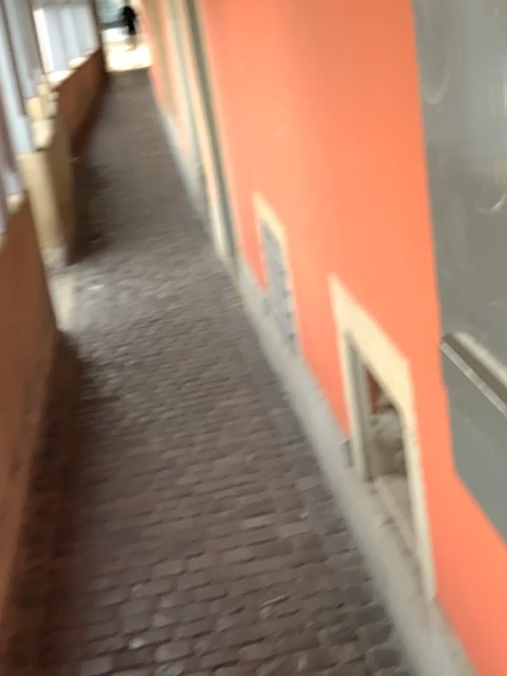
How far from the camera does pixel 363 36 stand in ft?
6.91

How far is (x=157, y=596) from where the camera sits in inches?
124

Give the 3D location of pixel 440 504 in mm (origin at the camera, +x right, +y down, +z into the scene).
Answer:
(351, 312, 2168)

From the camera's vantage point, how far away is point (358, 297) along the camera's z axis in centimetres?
271

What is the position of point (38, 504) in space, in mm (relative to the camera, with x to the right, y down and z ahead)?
(-706, 545, 3851)

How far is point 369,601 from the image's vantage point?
2901mm

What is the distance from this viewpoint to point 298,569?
3.15 m

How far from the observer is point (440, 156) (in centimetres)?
152

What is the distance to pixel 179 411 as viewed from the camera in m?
4.56

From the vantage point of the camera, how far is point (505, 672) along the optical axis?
187 centimetres

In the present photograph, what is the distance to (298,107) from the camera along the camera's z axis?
309 centimetres
